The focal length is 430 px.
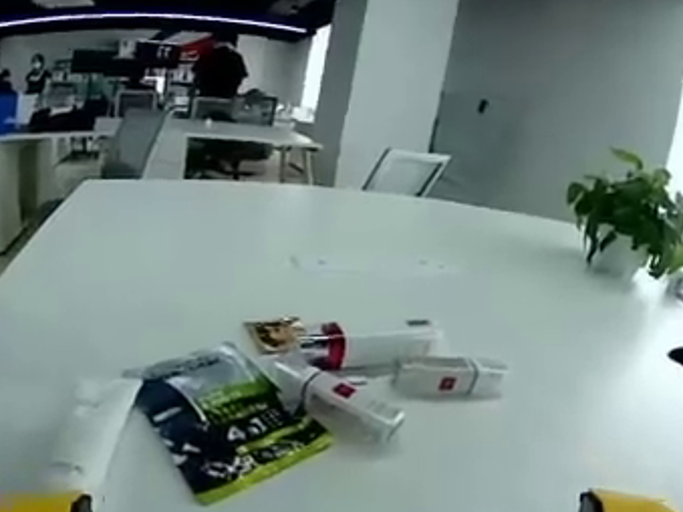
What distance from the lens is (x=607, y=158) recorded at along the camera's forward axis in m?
2.400

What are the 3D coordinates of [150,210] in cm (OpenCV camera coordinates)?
(-38.5, -9.9, 79.7)

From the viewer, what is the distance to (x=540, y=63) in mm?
2863

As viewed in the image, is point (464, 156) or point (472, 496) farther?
point (464, 156)

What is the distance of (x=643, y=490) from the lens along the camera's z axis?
0.921ft

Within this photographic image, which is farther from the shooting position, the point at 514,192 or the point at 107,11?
the point at 107,11

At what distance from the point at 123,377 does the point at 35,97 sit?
3.033 meters

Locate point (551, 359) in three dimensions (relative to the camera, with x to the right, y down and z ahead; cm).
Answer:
(27.6, 12.9, 49.8)

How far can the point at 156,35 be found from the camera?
565.0 centimetres

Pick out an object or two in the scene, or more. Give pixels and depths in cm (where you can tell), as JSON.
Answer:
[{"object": "red band", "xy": [333, 345]}, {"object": "dark green packet", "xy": [224, 424], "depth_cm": 30.4}, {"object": "potted plant", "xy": [627, 212], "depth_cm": 89.6}, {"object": "small white bottle", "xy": [452, 377], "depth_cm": 39.1}, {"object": "white tube", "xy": [87, 430], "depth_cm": 24.5}]

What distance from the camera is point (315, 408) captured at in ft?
1.103

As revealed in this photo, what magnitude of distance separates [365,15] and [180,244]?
263.0 cm

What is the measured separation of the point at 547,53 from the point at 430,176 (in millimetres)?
2170

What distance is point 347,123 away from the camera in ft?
9.558

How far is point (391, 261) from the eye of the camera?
29.06 inches

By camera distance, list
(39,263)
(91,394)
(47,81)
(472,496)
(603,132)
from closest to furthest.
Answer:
1. (472,496)
2. (91,394)
3. (39,263)
4. (603,132)
5. (47,81)

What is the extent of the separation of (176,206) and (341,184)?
2293 mm

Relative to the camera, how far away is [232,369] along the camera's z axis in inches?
14.59
